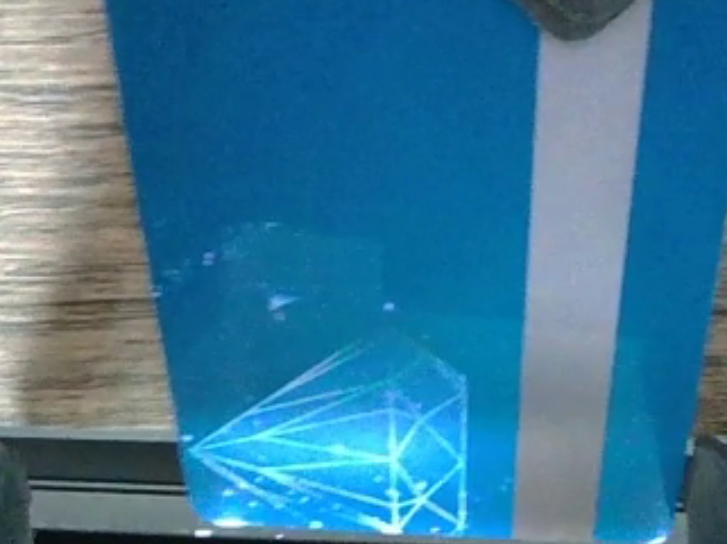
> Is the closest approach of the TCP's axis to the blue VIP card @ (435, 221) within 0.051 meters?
Yes
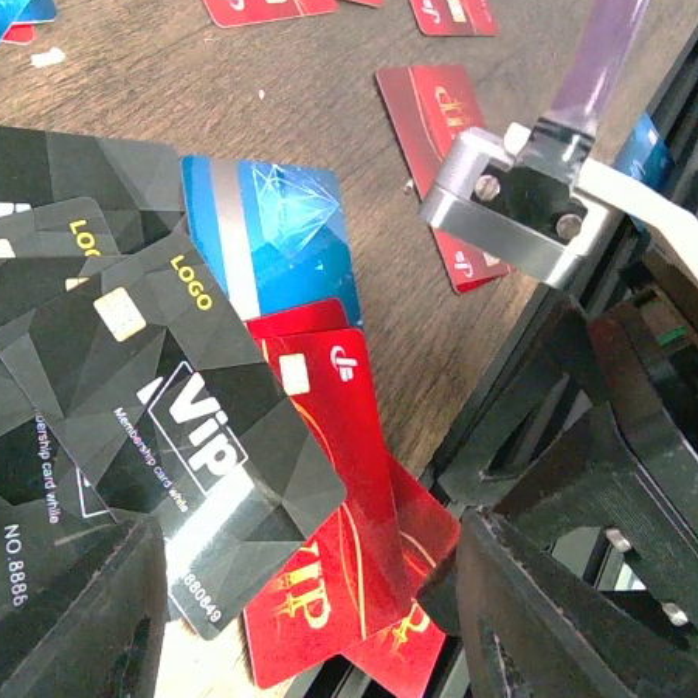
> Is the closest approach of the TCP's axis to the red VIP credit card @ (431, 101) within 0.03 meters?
No
